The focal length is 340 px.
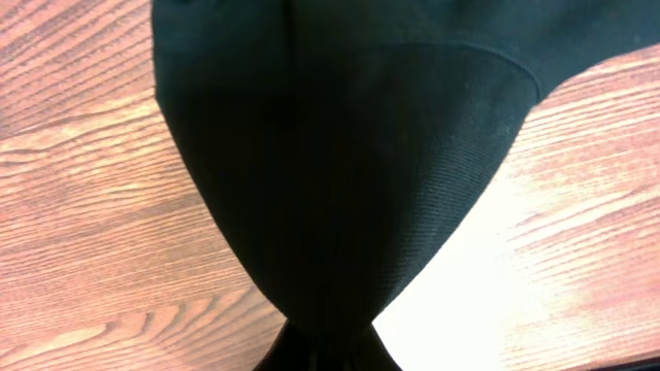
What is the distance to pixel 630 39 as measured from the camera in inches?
7.54

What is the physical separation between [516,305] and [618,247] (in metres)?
0.091

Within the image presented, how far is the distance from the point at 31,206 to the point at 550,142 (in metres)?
0.362

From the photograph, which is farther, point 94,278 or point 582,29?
point 94,278

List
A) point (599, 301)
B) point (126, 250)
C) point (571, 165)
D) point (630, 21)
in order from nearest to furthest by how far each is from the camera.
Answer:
point (630, 21), point (571, 165), point (126, 250), point (599, 301)

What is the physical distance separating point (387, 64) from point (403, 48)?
1.3 cm

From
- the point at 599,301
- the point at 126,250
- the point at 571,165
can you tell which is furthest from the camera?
the point at 599,301

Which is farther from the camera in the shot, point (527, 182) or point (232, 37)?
point (527, 182)

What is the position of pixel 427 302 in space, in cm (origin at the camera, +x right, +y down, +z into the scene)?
(8.2, 9.9, 28.5)

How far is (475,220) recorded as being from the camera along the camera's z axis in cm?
24.9

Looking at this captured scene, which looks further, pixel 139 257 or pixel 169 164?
pixel 139 257

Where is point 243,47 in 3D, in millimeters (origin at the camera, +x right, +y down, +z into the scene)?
(-52, -82, 197)

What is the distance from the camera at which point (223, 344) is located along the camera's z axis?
11.89 inches

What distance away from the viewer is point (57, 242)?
0.815ft

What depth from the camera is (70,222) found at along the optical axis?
24.1 cm

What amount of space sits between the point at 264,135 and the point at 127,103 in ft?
0.290

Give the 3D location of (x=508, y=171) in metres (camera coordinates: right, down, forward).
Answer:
(0.123, -0.010, 0.231)

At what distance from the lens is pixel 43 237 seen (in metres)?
0.246

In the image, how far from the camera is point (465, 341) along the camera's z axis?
308 millimetres

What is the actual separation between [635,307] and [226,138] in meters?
0.370

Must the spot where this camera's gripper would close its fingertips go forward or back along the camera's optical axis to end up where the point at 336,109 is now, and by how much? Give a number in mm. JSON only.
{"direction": "forward", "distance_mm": 100}

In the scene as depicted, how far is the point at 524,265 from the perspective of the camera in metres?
0.269

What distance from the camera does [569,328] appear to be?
0.995 ft

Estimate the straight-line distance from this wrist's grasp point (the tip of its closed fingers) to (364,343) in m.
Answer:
0.034

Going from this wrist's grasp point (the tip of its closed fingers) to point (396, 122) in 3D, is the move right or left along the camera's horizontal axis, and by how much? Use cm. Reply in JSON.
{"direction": "right", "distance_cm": 3.8}

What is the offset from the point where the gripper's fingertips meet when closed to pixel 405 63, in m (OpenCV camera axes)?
(0.044, -0.105, 0.098)

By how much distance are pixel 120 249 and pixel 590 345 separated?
0.423 metres
